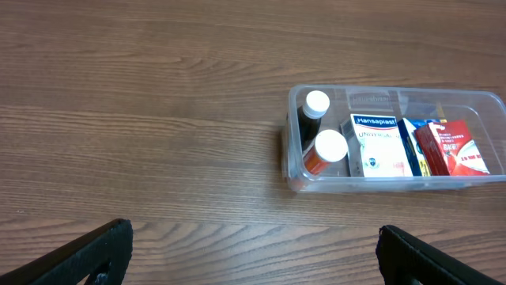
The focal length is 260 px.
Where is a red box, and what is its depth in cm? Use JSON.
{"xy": [445, 138], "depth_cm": 36.9}
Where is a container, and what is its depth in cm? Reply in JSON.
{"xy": [475, 107], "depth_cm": 38.6}
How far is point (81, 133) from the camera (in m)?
0.38
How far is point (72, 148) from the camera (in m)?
0.37
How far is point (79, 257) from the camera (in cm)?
6.8
